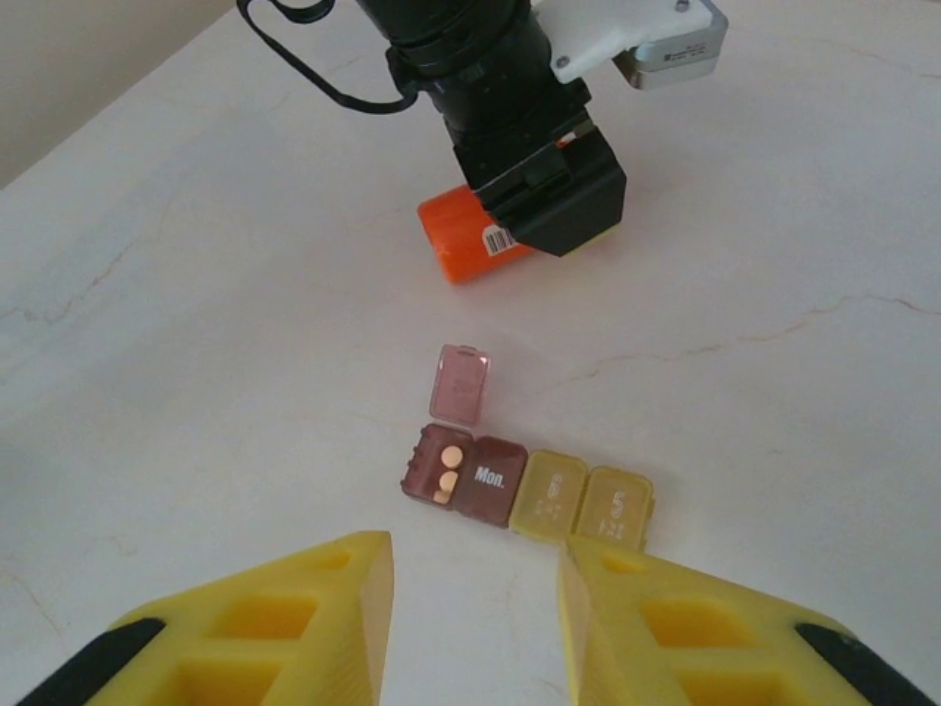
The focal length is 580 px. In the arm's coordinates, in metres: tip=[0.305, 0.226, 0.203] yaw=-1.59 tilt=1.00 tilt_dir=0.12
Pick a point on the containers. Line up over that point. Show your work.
Containers: pixel (507, 489)
Where the gripper would land: (562, 636)
Offset right in the picture ≈ -0.020 m
Offset up in the picture ≈ 0.061 m
Picture right, in the arm's axes = (cos(yaw), sin(yaw)) = (cos(-1.59), sin(-1.59)) = (-0.019, -1.000)
Picture up, in the arm's axes = (-sin(yaw), cos(yaw)) = (1.000, -0.019)
Move = offset right * picture right + offset up * picture up = -0.020 * (-0.019, -1.000) + 0.061 * (1.000, -0.019) = (0.061, 0.019) m
Goal = tip + move = (0.305, 0.226) + (0.061, 0.019) = (0.366, 0.245) m
Length of the move = sqrt(0.061^2 + 0.019^2) = 0.064 m
Lined up before the move (within 0.02 m)? 0.064 >= 0.02, so no
